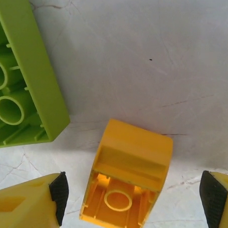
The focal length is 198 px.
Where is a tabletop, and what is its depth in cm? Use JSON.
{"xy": [203, 62], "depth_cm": 8.3}
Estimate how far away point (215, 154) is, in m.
0.099
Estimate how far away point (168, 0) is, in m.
0.076
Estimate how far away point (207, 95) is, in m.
0.088
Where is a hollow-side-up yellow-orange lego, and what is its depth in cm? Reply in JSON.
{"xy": [133, 160], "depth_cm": 8.4}
